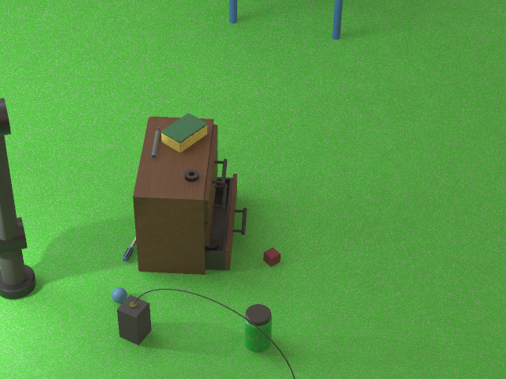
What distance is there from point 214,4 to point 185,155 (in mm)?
1245

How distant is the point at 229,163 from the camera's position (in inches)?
137.79

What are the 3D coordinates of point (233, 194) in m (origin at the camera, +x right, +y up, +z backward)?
(-0.056, -0.015, -3.257)

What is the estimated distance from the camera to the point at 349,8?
13.704 feet

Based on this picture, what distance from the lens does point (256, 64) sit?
389.9 cm

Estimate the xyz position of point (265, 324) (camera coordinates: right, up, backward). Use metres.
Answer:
(0.031, -0.341, -2.860)

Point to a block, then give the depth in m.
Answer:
[272, 257], 3.144 m

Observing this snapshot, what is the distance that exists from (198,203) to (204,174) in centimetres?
10.2

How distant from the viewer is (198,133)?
3118 mm

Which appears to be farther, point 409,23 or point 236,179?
point 409,23

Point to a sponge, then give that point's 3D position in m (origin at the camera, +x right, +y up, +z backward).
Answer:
(184, 133), at (-0.187, 0.155, -3.099)

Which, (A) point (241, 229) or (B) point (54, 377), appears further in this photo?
(A) point (241, 229)

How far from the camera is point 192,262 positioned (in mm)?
3107

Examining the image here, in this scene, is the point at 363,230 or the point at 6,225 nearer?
the point at 6,225

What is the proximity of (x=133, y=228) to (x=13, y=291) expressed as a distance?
1.351ft

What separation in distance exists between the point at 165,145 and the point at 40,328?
0.60m

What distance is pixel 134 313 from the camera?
9.445ft

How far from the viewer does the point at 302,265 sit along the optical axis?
316.8cm

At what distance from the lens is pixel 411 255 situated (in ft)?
10.52
